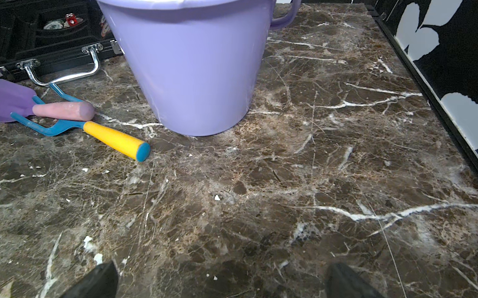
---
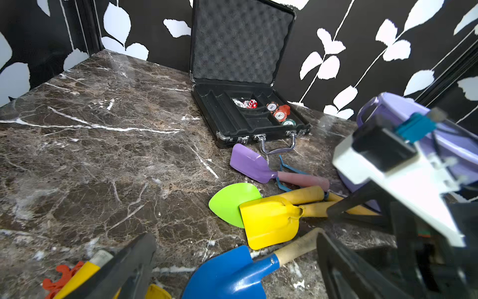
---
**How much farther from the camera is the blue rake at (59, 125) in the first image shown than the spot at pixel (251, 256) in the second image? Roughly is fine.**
6cm

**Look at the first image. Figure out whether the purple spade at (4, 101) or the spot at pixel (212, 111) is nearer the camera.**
the spot at pixel (212, 111)

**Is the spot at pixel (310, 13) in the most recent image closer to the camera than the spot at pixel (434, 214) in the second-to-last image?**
no

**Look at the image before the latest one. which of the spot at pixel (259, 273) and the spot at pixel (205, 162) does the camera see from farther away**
the spot at pixel (205, 162)

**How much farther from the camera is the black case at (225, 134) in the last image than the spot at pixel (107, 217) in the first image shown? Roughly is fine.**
10cm

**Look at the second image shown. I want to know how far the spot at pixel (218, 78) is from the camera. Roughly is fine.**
48cm

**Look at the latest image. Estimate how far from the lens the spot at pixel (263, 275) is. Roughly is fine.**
21cm

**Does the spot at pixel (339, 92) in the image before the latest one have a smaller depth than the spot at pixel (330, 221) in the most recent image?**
no

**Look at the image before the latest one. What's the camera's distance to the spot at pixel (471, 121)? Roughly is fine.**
39cm

